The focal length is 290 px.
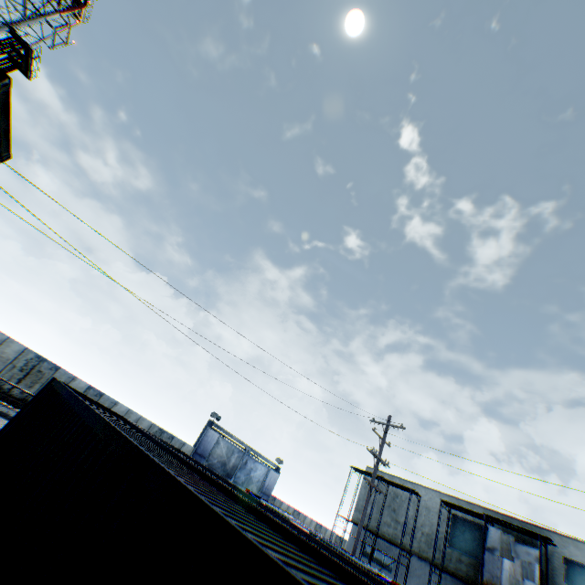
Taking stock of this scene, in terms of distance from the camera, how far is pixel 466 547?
22.7 metres

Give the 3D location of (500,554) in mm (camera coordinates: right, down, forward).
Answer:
(13841, 17431, 19469)

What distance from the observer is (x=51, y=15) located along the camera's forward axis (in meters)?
32.2

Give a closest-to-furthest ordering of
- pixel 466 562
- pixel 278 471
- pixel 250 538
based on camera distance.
1. pixel 250 538
2. pixel 466 562
3. pixel 278 471

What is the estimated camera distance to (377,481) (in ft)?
97.3

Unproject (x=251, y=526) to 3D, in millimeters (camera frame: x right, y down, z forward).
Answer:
(-448, 2573, 3223)

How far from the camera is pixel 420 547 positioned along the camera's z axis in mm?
24125

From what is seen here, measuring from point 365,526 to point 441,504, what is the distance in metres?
6.87

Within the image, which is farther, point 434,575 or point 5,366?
point 434,575

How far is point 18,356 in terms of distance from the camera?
20141 mm

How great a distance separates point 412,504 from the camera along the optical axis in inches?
1045

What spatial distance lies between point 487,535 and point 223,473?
73.5 ft

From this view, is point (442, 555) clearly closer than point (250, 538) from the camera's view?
No

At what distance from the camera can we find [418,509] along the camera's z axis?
25.5 meters

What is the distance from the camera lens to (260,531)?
3273mm

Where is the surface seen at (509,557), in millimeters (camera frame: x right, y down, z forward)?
(14171, 17274, 19094)

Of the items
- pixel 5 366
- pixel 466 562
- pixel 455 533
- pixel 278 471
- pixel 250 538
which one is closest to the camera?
pixel 250 538

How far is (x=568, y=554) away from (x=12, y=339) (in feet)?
132

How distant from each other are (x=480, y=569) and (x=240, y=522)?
86.1 ft

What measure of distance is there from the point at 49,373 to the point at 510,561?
3381cm

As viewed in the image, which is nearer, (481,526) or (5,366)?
(5,366)

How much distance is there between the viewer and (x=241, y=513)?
384 cm

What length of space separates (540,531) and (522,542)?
1504 mm
